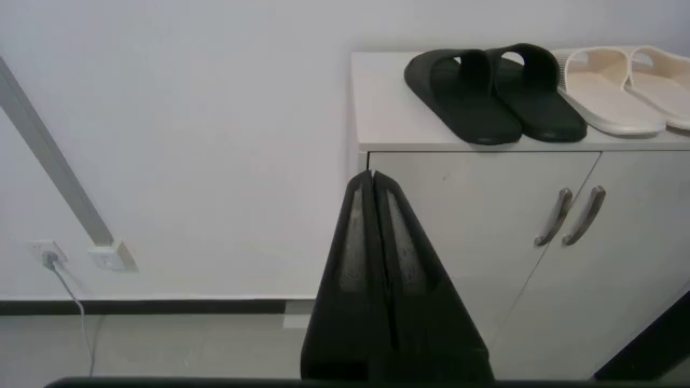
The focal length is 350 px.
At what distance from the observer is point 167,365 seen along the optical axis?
935 mm

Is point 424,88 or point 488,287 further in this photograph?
point 488,287

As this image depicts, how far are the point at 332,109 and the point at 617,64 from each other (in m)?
0.42

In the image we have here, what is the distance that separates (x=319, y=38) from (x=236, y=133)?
0.23 m

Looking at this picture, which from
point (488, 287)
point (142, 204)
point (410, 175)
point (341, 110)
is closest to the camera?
point (410, 175)

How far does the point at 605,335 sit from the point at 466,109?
1.869 feet

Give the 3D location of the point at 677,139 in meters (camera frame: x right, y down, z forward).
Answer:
(0.365, -0.064, 0.381)

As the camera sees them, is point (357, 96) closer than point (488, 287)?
Yes

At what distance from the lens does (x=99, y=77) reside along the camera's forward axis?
591 mm

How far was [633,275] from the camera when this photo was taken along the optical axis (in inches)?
20.82

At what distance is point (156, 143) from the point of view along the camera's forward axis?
0.68 metres

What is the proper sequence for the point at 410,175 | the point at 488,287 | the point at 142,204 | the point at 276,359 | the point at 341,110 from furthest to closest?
the point at 276,359
the point at 142,204
the point at 341,110
the point at 488,287
the point at 410,175

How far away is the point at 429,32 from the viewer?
57.4 centimetres

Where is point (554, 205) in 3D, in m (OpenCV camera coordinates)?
(0.255, 0.008, 0.423)

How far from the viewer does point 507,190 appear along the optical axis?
0.40 meters

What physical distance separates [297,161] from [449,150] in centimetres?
40.5

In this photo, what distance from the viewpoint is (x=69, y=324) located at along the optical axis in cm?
99.9

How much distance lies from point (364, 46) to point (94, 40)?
43.2 centimetres

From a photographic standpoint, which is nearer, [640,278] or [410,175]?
[410,175]

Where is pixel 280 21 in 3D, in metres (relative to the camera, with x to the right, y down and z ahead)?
(-0.098, -0.278, 0.551)

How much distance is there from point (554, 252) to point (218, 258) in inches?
28.92

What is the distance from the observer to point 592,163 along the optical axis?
38.5 centimetres

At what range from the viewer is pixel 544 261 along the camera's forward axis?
494 mm
